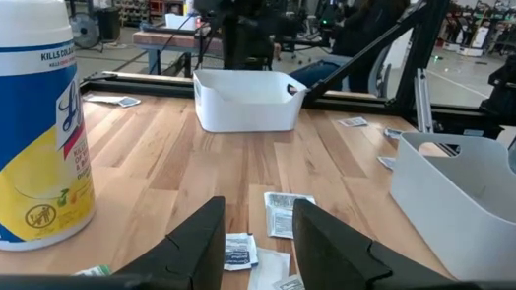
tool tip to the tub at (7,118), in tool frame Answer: left by 0.183 meters, up by 0.004 meters and forward by 0.136 meters
